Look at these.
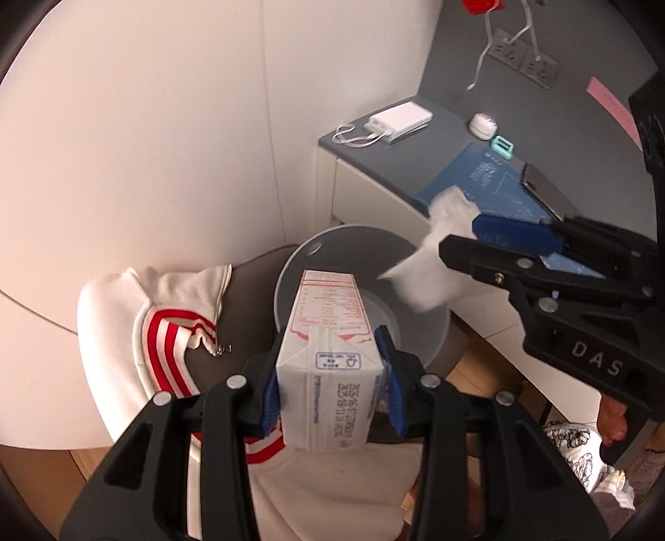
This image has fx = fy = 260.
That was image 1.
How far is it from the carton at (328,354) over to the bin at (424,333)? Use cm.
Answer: 28.7 cm
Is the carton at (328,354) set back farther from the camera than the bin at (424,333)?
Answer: no
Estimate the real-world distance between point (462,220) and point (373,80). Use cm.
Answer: 45.1 cm
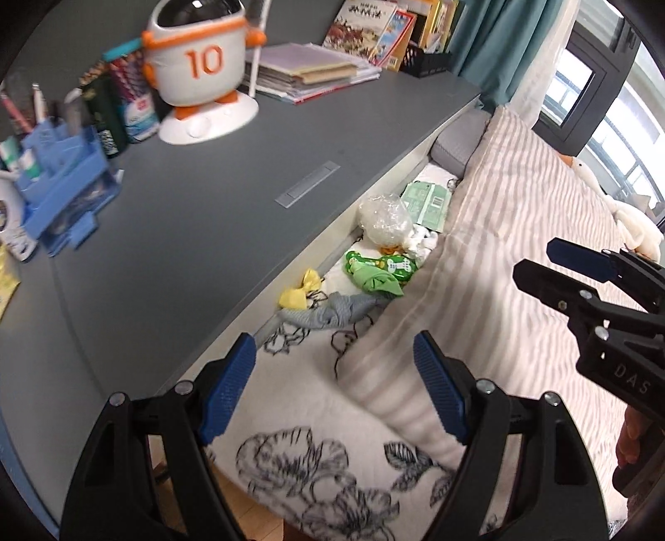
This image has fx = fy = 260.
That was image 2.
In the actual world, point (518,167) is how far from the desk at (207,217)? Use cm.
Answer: 66.2 cm
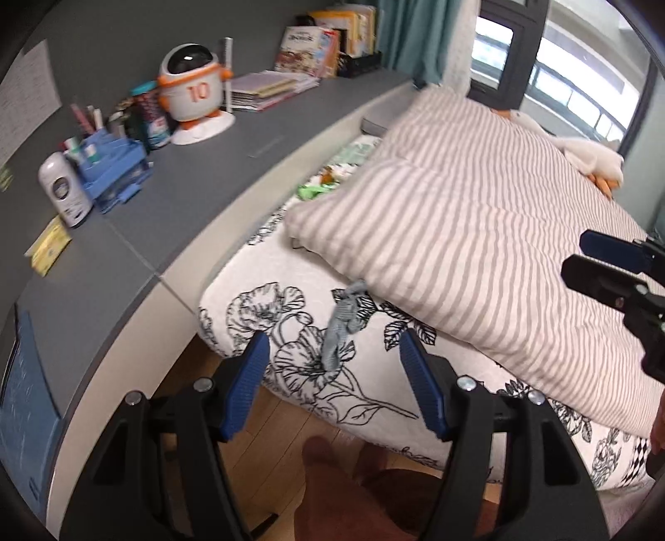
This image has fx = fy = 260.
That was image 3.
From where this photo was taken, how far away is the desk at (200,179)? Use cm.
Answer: 40.7 cm
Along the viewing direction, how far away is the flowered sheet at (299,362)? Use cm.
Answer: 34.4 cm
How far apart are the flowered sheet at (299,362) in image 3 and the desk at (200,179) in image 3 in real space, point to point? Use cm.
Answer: 36.6 cm
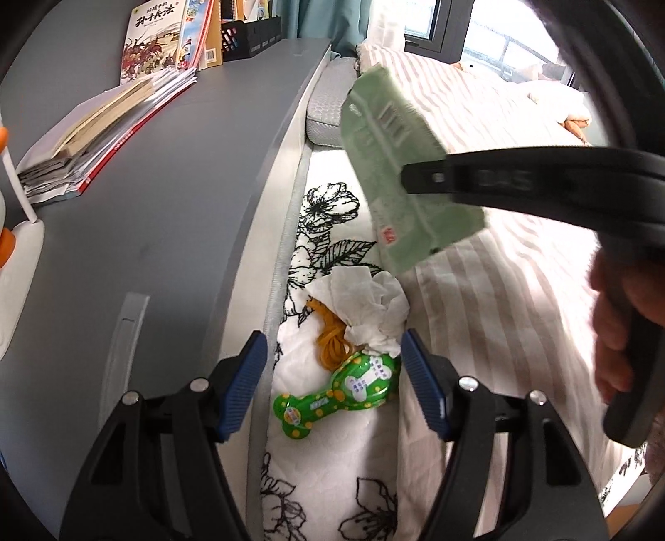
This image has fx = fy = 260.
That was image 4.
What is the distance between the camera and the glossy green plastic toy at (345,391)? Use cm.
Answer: 16.9 cm
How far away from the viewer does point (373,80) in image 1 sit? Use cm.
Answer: 43.0 cm
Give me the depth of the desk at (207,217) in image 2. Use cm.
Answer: 24.4 cm
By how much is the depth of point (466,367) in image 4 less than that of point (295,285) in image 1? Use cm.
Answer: 21.7 cm
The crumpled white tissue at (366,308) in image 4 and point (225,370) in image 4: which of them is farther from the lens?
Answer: the crumpled white tissue at (366,308) in image 4
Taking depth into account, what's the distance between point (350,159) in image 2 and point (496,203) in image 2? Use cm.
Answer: 28.5 cm
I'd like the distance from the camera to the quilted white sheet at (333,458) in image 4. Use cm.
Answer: 15.3 cm
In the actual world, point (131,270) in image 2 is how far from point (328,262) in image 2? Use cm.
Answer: 24.7 cm
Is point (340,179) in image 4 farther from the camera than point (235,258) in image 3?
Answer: no
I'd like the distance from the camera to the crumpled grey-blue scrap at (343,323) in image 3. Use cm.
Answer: 36.8 cm
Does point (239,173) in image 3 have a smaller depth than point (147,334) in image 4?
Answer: no
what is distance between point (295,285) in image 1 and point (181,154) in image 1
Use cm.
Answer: 23.2 cm
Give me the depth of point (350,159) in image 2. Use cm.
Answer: 31.4 cm
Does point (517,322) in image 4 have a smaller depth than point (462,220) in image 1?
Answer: yes
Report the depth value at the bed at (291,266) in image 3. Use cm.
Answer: 41.7 cm
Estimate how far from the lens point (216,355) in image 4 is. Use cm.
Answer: 10.9 cm
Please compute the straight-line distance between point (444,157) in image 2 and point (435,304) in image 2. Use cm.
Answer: 39.2 cm
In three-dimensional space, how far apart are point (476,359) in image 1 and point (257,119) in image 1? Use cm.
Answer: 121.2 cm
